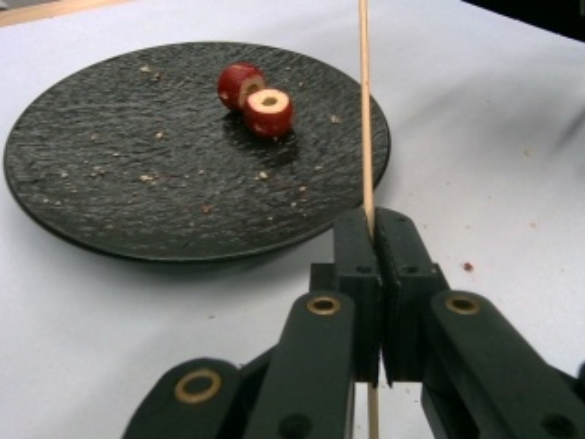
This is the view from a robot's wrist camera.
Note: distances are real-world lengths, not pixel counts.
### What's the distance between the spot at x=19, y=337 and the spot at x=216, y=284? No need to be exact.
About 8 cm.

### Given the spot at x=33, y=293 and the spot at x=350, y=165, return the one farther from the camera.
The spot at x=350, y=165.

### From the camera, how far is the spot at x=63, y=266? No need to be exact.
About 19 cm.

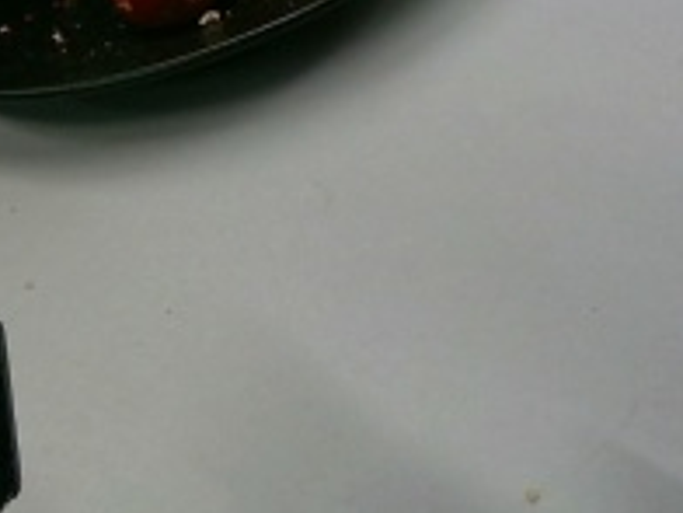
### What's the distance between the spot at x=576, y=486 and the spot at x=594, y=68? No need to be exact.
About 10 cm.

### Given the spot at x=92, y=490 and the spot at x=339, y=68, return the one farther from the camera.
The spot at x=339, y=68.

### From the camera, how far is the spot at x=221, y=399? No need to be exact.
About 14 cm.

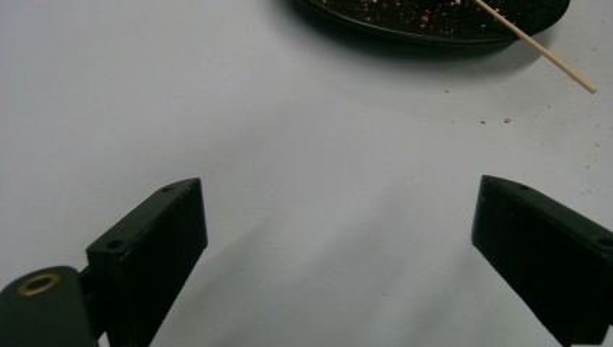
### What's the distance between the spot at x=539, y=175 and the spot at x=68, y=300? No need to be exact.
About 18 cm.

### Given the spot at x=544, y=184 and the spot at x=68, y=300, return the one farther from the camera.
The spot at x=544, y=184.

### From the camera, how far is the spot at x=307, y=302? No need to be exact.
About 11 cm.

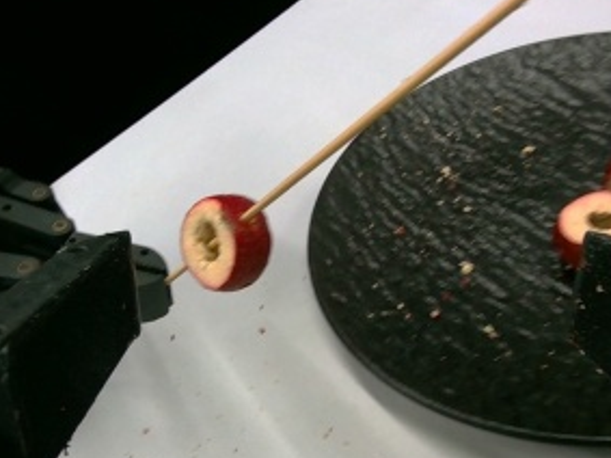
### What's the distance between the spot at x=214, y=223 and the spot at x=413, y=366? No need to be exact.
About 8 cm.

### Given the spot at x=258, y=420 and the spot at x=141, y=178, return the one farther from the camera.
The spot at x=141, y=178.

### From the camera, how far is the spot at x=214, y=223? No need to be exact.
About 14 cm.

